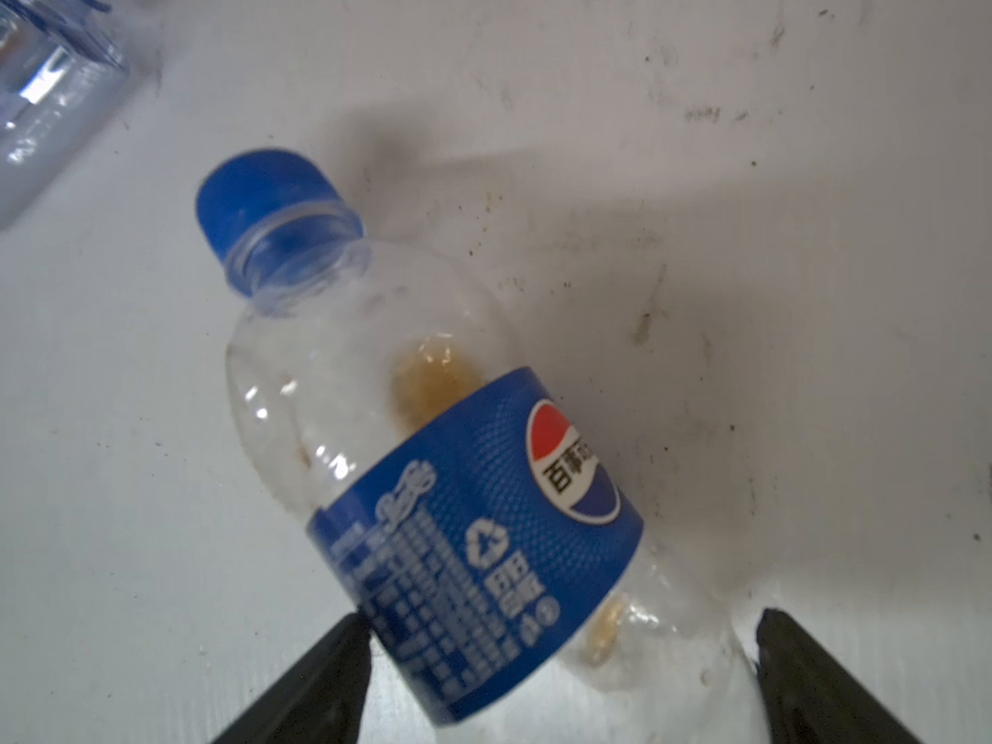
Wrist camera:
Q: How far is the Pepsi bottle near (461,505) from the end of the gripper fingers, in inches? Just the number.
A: 1.6
